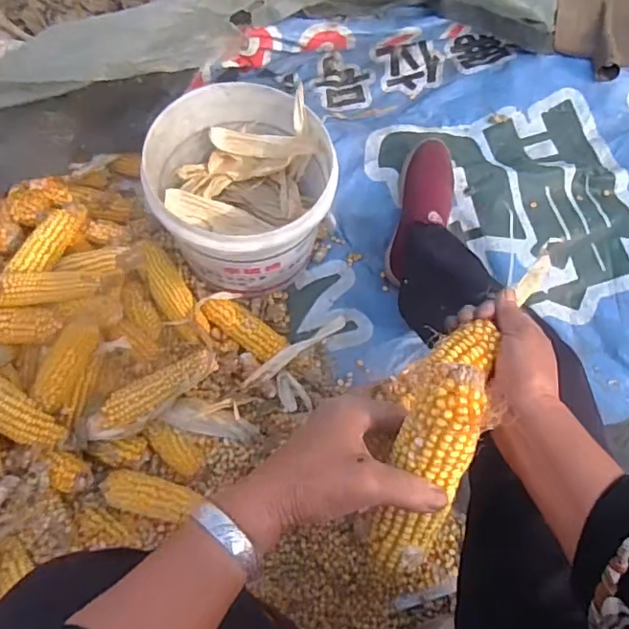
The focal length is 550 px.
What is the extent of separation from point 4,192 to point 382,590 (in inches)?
32.48

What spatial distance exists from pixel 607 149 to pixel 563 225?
0.203m

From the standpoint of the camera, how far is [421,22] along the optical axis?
994mm

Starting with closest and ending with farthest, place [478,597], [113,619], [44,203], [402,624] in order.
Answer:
[113,619], [478,597], [402,624], [44,203]

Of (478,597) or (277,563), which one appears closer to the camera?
(478,597)

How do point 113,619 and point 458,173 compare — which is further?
point 458,173

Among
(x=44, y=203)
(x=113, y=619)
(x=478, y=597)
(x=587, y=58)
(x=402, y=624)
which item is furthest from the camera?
(x=587, y=58)

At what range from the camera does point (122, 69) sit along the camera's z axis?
2.796 feet

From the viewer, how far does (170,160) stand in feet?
2.813

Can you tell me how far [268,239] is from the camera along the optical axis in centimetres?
72.4

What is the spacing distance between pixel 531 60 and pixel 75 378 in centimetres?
99.1

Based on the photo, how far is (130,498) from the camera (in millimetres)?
792

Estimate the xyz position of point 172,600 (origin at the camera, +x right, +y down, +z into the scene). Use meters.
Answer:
(-0.077, 0.155, 0.325)

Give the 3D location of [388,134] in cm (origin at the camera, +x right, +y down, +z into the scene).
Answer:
(13.9, -33.6, 99.9)

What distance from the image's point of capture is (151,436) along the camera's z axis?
85.1cm

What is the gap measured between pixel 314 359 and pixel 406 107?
549mm

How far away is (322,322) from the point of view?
0.943 metres

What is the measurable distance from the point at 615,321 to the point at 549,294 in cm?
12.3

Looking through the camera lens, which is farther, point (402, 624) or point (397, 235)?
point (397, 235)

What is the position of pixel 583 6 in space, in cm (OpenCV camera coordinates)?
(55.9, -64.2, 106.0)

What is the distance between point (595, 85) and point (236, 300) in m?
0.809

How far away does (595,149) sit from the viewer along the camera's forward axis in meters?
1.011

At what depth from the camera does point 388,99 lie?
43.01 inches
